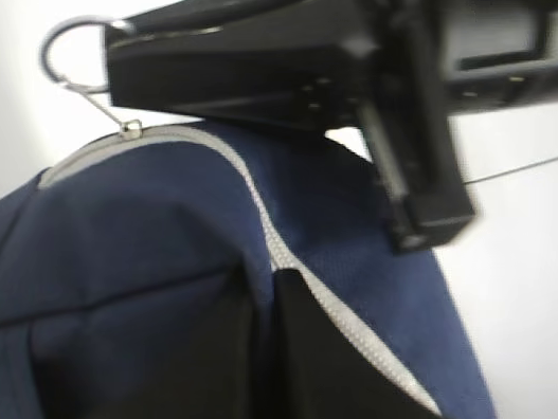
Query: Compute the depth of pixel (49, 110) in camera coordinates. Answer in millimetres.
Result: It's roughly 348 mm from the lens.
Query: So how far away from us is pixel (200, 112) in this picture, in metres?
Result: Roughly 0.157 m.
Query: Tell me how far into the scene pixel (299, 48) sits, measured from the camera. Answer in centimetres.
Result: I'd estimate 13.7 cm.
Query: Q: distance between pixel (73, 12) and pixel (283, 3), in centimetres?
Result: Around 28.5 cm, point to point.
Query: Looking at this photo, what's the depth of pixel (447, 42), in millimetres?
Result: Roughly 143 mm.
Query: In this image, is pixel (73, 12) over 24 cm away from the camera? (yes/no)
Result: yes
